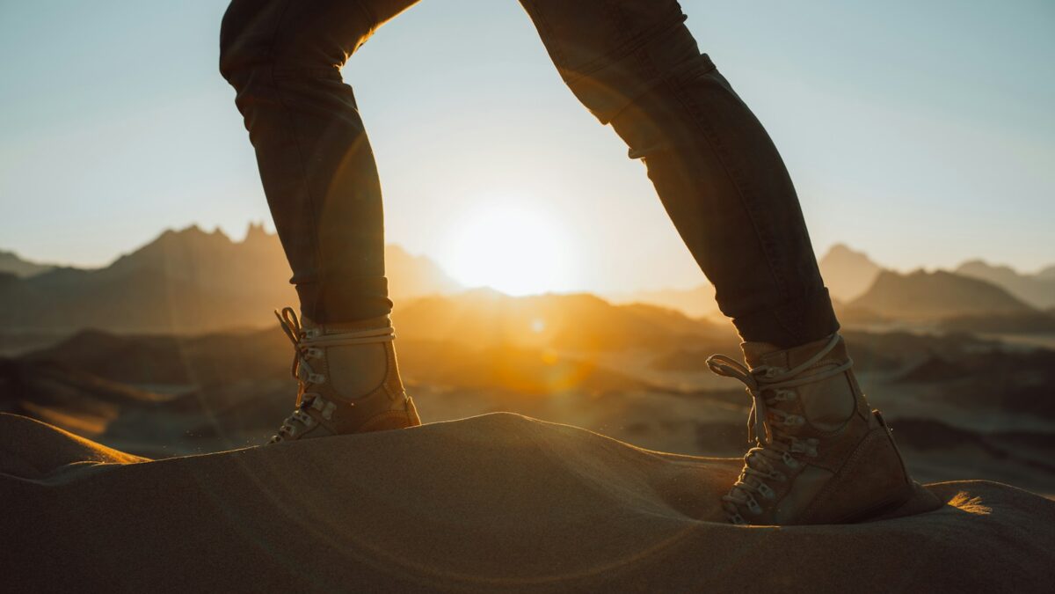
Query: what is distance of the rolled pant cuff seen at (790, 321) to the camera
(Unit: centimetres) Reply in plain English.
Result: The range from the camera to the rolled pant cuff seen at (790, 321) is 96.7 centimetres.
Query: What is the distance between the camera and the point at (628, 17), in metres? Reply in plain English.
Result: The point at (628, 17) appears at a camera distance of 0.968 metres.
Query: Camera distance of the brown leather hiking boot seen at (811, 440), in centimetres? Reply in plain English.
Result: The brown leather hiking boot seen at (811, 440) appears at a camera distance of 100.6 centimetres.
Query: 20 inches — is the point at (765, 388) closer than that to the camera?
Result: no
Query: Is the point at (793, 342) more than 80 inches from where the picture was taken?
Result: no
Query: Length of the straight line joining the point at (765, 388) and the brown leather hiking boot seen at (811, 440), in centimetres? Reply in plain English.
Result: A string stretched from the point at (765, 388) to the brown leather hiking boot seen at (811, 440) would measure 8.1 centimetres.
